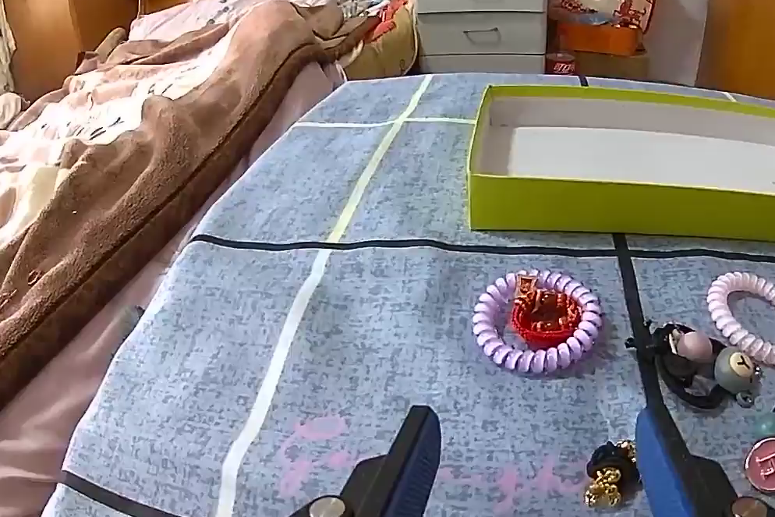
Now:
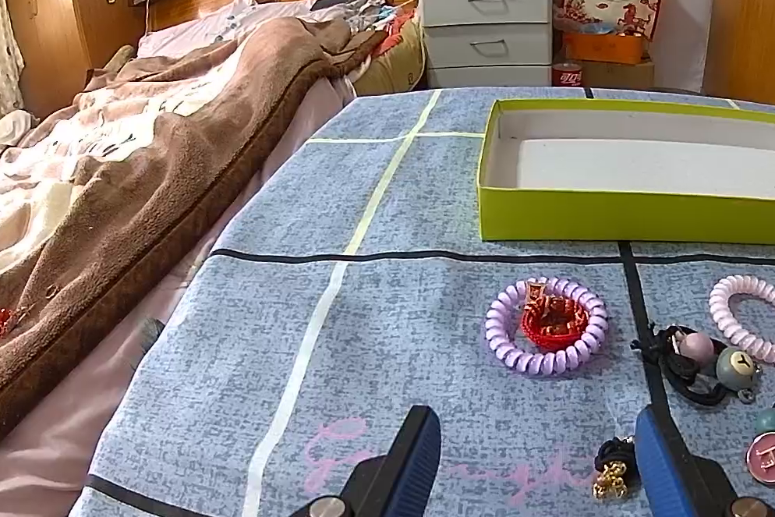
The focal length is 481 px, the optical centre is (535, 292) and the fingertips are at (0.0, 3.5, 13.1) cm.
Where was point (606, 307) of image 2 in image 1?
[600, 303]
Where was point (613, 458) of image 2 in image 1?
[607, 464]
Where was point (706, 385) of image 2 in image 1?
[704, 387]
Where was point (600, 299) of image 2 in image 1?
[594, 294]
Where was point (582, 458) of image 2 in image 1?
[573, 463]
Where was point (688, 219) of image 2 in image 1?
[684, 212]
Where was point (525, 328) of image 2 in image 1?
[515, 323]
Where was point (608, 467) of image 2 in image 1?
[601, 474]
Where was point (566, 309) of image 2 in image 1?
[558, 303]
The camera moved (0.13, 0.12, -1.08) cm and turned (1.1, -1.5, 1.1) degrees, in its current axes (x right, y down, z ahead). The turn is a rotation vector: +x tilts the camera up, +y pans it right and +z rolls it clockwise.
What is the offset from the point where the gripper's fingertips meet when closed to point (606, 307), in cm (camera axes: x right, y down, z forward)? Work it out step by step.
In image 1: (600, 303)
Lens distortion: small
Without the rotation = (600, 303) rotated by (-1.1, 1.5, -1.1) degrees = (613, 311)
Parallax in x = 613 - 606 = 7 px, too small to triangulate
Depth ≈ 21.1 cm
Right of the camera = (x - centre x) · depth / focal length = (606 - 535) · 21.1 / 481 = 3.1 cm
Down from the camera = (y - centre y) · depth / focal length = (307 - 292) · 21.1 / 481 = 0.7 cm
Offset = (right, down, depth) - fingertips = (3.1, 0.7, 21.1) - (0.0, 3.5, 13.1) = (3.1, -2.8, 8.0) cm
Between the fingers? no
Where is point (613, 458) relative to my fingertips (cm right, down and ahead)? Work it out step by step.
In image 1: (607, 464)
Lens distortion: small
Without the rotation = (607, 464) rotated by (-1.1, 1.5, -1.1) degrees = (624, 474)
Parallax in y = 474 - 458 = 16 px
Pixels from centre = 474 - 292 = 182 px
Depth = (focal length · move down - pixels from centre · move ahead) / parallax = (481 · 0.12 - 182 · (-1.08)) / 16 = (57.72 - (-196.56)) / 16 = 254.28 / 16 = 15.9 cm
Right of the camera ≈ 2.7 cm
Down from the camera ≈ 5.8 cm
Offset = (right, down, depth) - fingertips = (2.7, 5.8, 15.9) - (0.0, 3.5, 13.1) = (2.7, 2.3, 2.8) cm
Between the fingers? no
